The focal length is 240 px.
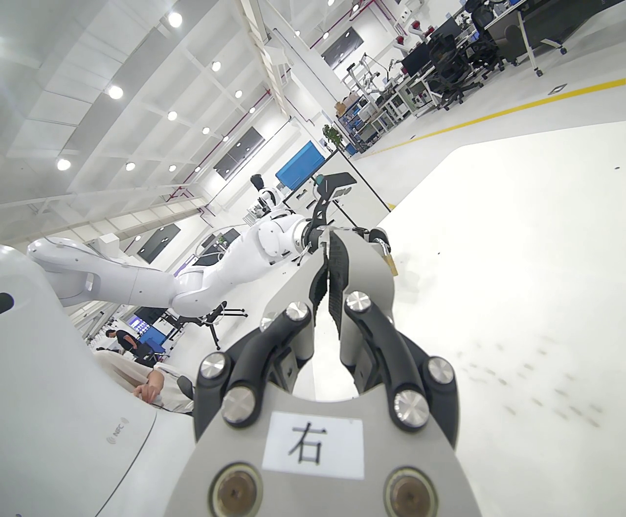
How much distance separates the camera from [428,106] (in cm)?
511.2

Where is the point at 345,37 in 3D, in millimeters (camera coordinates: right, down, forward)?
(730, -5424, 5778)

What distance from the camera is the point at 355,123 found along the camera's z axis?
590.0 cm

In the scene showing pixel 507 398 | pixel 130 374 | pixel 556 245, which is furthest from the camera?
pixel 130 374

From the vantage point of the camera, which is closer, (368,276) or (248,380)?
(248,380)

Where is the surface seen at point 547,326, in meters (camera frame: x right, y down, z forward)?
(0.204, 0.070, 0.195)

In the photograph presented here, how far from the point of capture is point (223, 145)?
19.930ft

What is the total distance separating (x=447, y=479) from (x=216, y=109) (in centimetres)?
665.1

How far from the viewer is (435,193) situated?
0.529m

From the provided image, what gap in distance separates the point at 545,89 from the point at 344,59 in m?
5.442

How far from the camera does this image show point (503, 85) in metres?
2.913

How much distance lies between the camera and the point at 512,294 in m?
0.241

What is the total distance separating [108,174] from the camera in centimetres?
407.3

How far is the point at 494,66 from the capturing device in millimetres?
3665

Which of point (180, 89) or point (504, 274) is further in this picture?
point (180, 89)

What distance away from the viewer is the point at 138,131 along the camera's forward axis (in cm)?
392.9

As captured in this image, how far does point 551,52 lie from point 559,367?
421.5 centimetres

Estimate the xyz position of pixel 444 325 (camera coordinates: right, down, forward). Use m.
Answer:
(0.154, 0.093, 0.280)

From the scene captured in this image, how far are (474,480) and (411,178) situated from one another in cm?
322.5

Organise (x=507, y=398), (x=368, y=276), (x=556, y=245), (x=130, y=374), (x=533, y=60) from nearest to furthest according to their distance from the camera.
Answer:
(x=368, y=276), (x=507, y=398), (x=556, y=245), (x=130, y=374), (x=533, y=60)

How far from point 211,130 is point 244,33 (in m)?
2.271

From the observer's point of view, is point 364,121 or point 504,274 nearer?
point 504,274

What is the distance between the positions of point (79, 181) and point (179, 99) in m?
2.269
